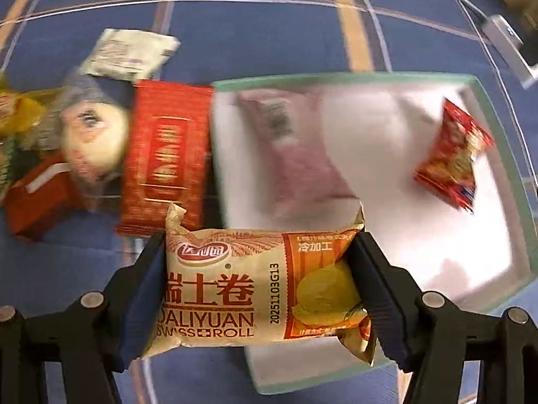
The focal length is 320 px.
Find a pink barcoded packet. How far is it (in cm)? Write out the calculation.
Pixel: (284, 121)
Edges: (278, 89), (314, 204)
Size in pixels = sqrt((314 - 278)**2 + (204 - 89)**2) = 121 px
Actual size ~ 9.3 cm
Depth = focal length * actual size / size in pixels = 320 * 9.3 / 121 = 24.6 cm
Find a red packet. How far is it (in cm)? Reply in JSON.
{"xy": [164, 167], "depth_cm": 20.6}
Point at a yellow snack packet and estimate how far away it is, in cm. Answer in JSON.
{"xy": [239, 286], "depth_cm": 9.2}
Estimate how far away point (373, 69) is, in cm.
30.8
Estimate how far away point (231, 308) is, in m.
0.090
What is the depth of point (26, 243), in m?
0.204
